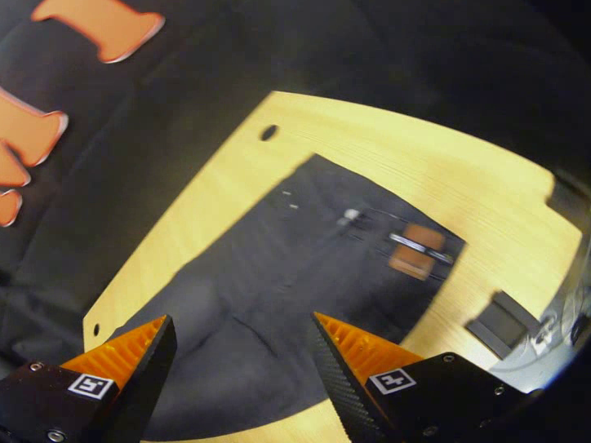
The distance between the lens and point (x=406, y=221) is 12.0 in.
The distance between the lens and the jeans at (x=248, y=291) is 15.1 in.
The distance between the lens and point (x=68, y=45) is 10.1 in.
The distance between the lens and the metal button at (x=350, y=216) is 13.8 in.
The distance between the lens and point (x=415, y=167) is 13.2 in.
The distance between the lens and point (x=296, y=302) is 13.0 in.
